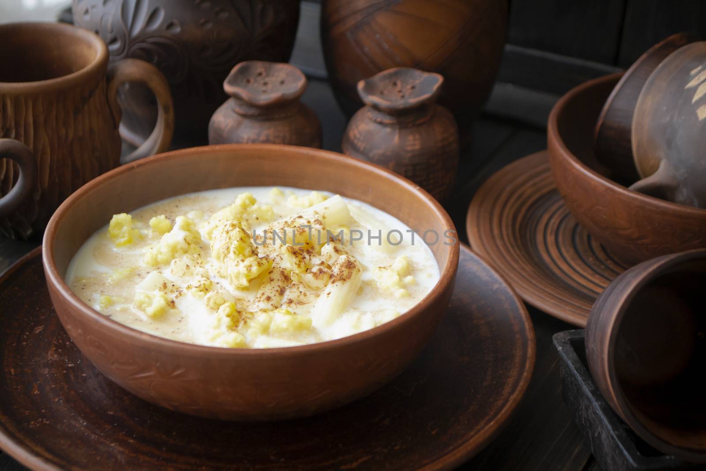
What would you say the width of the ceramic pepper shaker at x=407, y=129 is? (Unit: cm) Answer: About 5.0 cm.
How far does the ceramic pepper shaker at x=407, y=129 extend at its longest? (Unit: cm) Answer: About 7.2 cm.
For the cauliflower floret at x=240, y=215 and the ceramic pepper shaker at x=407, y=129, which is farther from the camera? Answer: The ceramic pepper shaker.
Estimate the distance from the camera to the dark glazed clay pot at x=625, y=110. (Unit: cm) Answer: About 56.4 cm.
